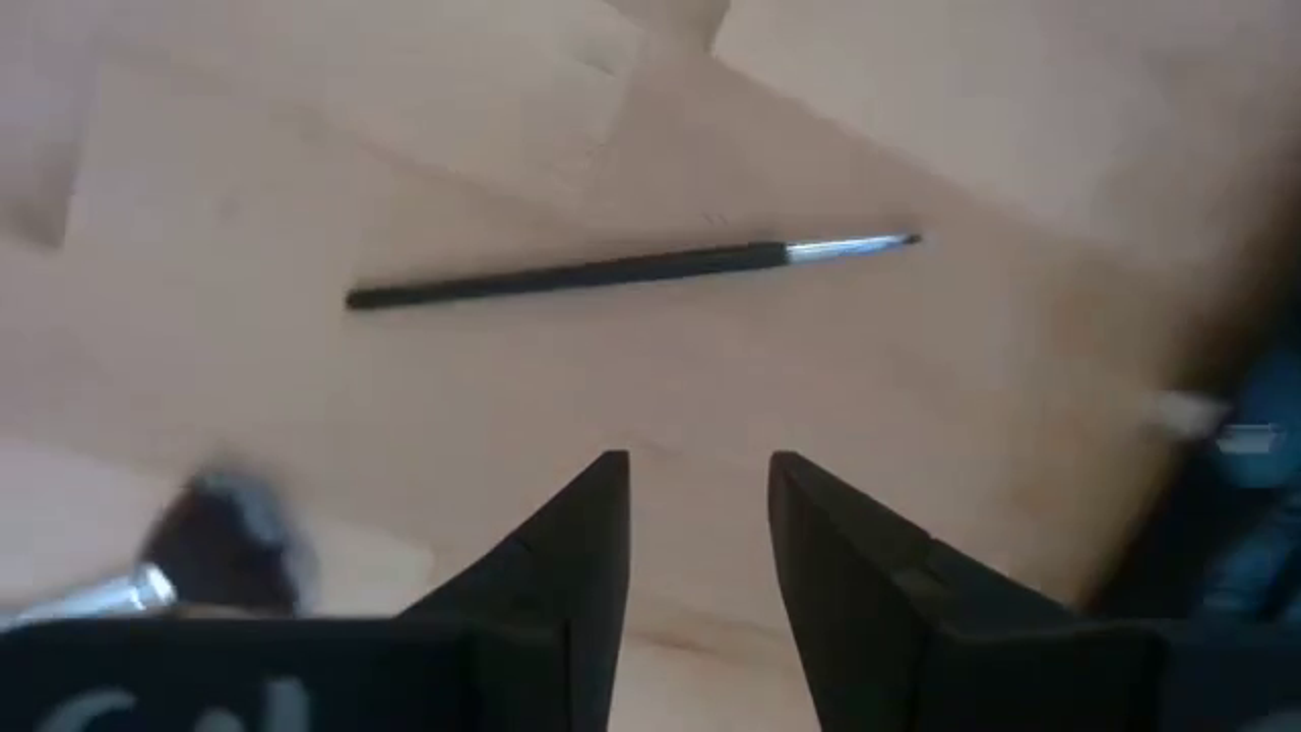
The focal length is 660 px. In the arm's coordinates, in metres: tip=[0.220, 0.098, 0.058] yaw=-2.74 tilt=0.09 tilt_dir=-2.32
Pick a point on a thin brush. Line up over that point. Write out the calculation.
Thin brush: at (633, 269)
Where the gripper would land: (670, 359)
Offset right in the picture ≈ -0.010 m
Offset up in the picture ≈ 0.024 m
Picture right, in the arm's axes = (cos(yaw), sin(yaw)) = (cos(-2.74), sin(-2.74)) = (-0.920, -0.391)
Picture up, in the arm's axes = (-sin(yaw), cos(yaw)) = (0.391, -0.920)
Move = offset right × picture right + offset up × picture up = -0.010 × (-0.920, -0.391) + 0.024 × (0.391, -0.920) = (0.019, -0.018) m
Goal = tip + move = (0.220, 0.098) + (0.019, -0.018) = (0.239, 0.080) m
Distance to move = √(0.019² + (-0.018)²) = 0.026 m
Already lined up (within 0.02 m)? 0.026 ≥ 0.02, so no
